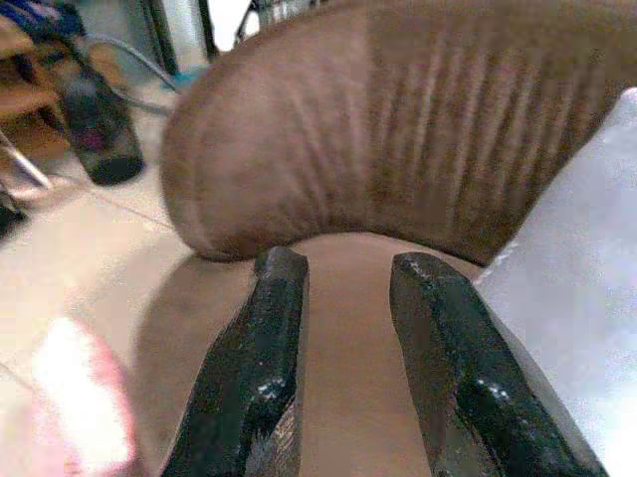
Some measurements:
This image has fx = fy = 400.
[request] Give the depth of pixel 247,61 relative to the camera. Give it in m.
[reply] That's 0.555 m.
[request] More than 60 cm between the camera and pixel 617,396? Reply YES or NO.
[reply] NO
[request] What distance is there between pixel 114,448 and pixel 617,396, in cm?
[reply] Roughly 50.1 cm.
